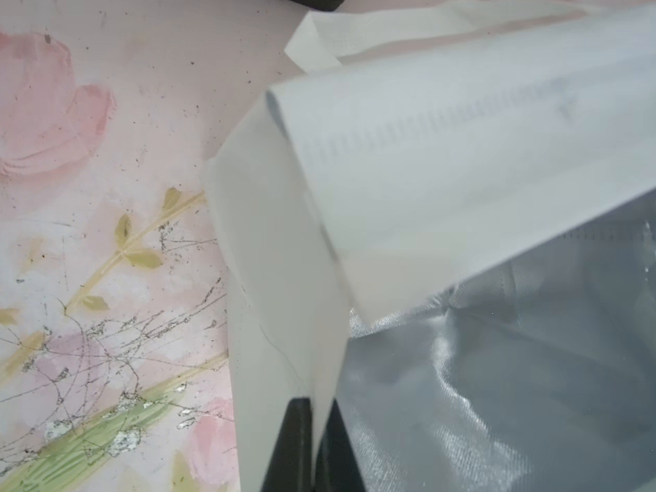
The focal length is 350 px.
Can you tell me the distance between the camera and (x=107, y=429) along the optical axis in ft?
0.958

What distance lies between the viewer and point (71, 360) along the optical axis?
278 millimetres

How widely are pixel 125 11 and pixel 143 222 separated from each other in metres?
0.165

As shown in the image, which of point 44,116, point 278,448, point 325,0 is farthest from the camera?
point 325,0

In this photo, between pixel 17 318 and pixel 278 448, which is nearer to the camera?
pixel 278 448

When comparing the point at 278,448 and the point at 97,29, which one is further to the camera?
the point at 97,29

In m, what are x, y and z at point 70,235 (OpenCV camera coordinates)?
(-0.207, -0.009, 0.270)

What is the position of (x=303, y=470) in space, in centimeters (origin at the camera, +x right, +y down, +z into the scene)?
(-0.5, 4.2, 7.3)

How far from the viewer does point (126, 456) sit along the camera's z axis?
29.8 centimetres

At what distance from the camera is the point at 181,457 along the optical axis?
31.4 centimetres

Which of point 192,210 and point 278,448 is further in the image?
point 192,210

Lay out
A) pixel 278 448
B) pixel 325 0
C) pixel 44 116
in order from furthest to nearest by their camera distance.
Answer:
pixel 325 0
pixel 44 116
pixel 278 448

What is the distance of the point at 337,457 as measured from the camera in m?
0.075

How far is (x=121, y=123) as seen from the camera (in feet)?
0.906

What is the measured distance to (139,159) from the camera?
28.3 cm

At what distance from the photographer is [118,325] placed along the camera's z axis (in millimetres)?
288

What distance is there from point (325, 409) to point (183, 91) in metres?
0.291

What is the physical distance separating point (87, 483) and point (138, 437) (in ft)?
0.158

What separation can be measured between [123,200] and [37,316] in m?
0.106

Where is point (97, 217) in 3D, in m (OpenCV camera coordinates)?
(-0.190, -0.022, 0.276)

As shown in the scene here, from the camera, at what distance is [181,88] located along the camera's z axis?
0.951ft

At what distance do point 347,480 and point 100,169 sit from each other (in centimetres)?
29.7

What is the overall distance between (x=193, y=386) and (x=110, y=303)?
0.322 feet
